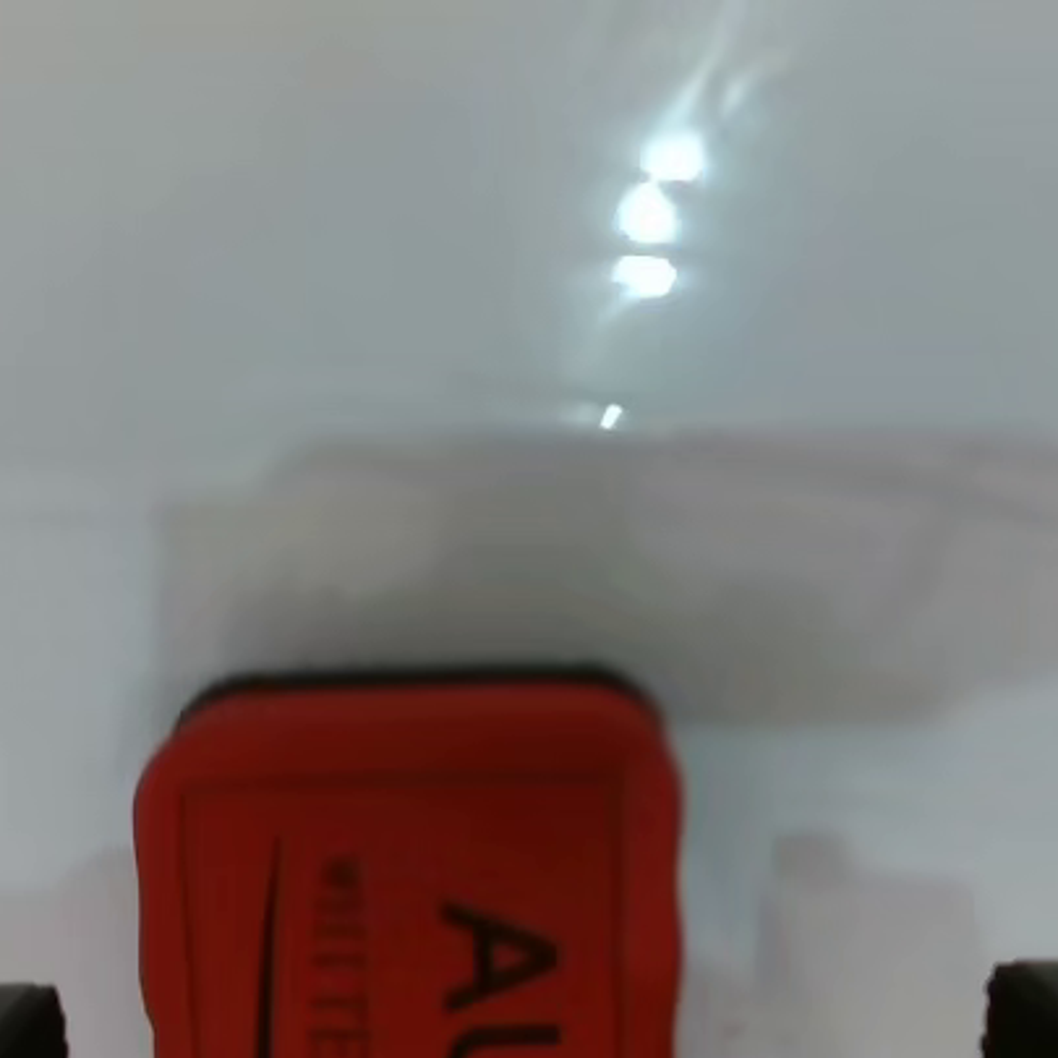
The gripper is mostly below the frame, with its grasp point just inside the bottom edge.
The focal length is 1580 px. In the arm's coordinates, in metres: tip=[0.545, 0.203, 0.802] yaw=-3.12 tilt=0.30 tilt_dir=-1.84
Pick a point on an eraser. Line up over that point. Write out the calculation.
Eraser: at (424, 970)
Going straight down, the gripper lands at: (494, 906)
Offset right in the picture ≈ -0.006 m
Offset up in the picture ≈ -0.007 m
Picture right, in the arm's axes = (cos(yaw), sin(yaw)) = (cos(-3.12), sin(-3.12)) = (-1.000, -0.022)
Picture up, in the arm's axes = (-sin(yaw), cos(yaw)) = (0.022, -1.000)
Move = offset right · picture right + offset up · picture up = -0.006 · (-1.000, -0.022) + (-0.007) · (0.022, -1.000) = (0.006, 0.007) m
Target = tip + move = (0.545, 0.203) + (0.006, 0.007) = (0.551, 0.210) m
Length of the move = √(0.006² + 0.007²) = 0.009 m
Lined up before moving (within 0.02 m)? 0.009 < 0.02, so yes
